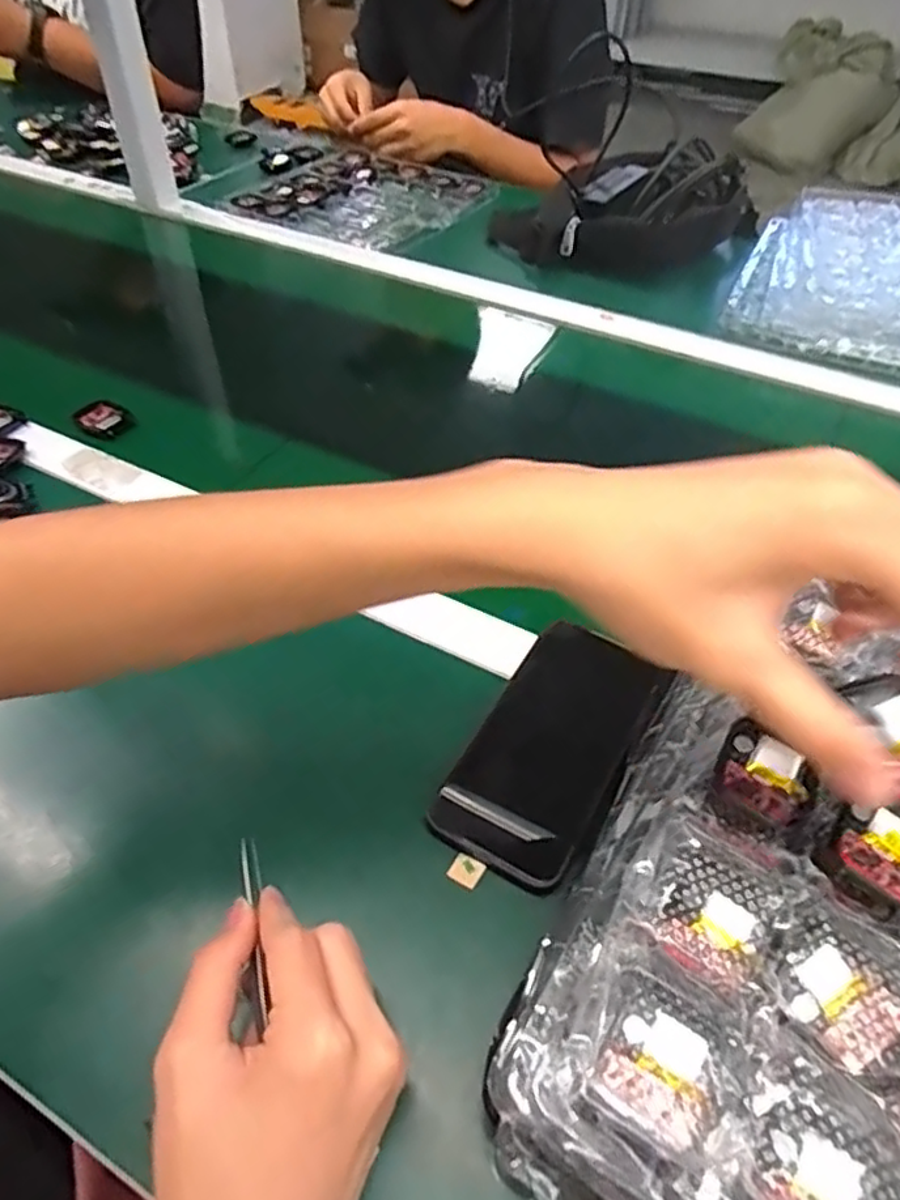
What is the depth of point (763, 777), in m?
0.295
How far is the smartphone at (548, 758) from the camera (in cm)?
42.3
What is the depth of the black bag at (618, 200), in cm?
87.2
